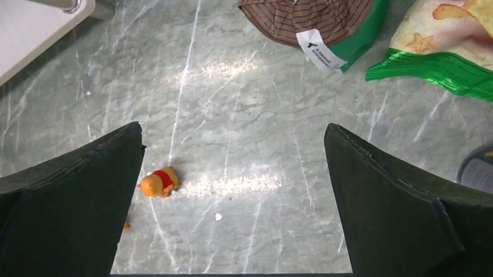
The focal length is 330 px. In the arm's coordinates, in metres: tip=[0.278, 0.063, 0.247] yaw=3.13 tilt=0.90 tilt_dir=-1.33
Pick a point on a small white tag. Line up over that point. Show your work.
Small white tag: at (327, 62)
Where the gripper would land: (305, 105)
Gap right in the image: about 0.031 m
Gap up in the image: about 0.041 m
Image right, in the arm's axes = (cos(yaw), sin(yaw)) = (cos(3.13), sin(3.13)) = (-1.000, 0.012)
Image up, in the arm's axes = (-sin(yaw), cos(yaw)) = (-0.012, -1.000)
Move = gap right * image right + gap up * image up = 0.031 * (-1.000, 0.012) + 0.041 * (-0.012, -1.000) = (-0.031, -0.041) m
New position = tip + move = (0.278, 0.063) + (-0.031, -0.041) = (0.247, 0.022) m
Distance to move = sqrt((-0.031)^2 + (-0.041)^2) = 0.051 m
Already lined up (within 0.02 m)? 0.051 >= 0.02, so no
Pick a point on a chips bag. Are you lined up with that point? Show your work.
Chips bag: at (449, 42)
Where the gripper would land: (305, 105)
Gap right in the image: about 0.125 m
Gap up in the image: about 0.056 m
Image right, in the arm's axes = (cos(yaw), sin(yaw)) = (cos(3.13), sin(3.13)) = (-1.000, 0.012)
Image up, in the arm's axes = (-sin(yaw), cos(yaw)) = (-0.012, -1.000)
Move = gap right * image right + gap up * image up = 0.125 * (-1.000, 0.012) + 0.056 * (-0.012, -1.000) = (-0.126, -0.054) m
New position = tip + move = (0.278, 0.063) + (-0.126, -0.054) = (0.152, 0.009) m
Distance to move = sqrt((-0.126)^2 + (-0.054)^2) = 0.137 m
Lined up (within 0.02 m)? 0.137 >= 0.02, so no
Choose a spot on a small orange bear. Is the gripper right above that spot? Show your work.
Small orange bear: at (158, 183)
Where the gripper would land: (305, 105)
Gap right in the image: about -0.167 m
Gap up in the image: about -0.093 m
Image right, in the arm's axes = (cos(yaw), sin(yaw)) = (cos(3.13), sin(3.13)) = (-1.000, 0.012)
Image up, in the arm's axes = (-sin(yaw), cos(yaw)) = (-0.012, -1.000)
Move = gap right * image right + gap up * image up = -0.167 * (-1.000, 0.012) + (-0.093) * (-0.012, -1.000) = (0.168, 0.091) m
New position = tip + move = (0.278, 0.063) + (0.168, 0.091) = (0.446, 0.154) m
Distance to move = sqrt(0.168^2 + 0.091^2) = 0.191 m
Lined up (within 0.02 m)? 0.191 >= 0.02, so no
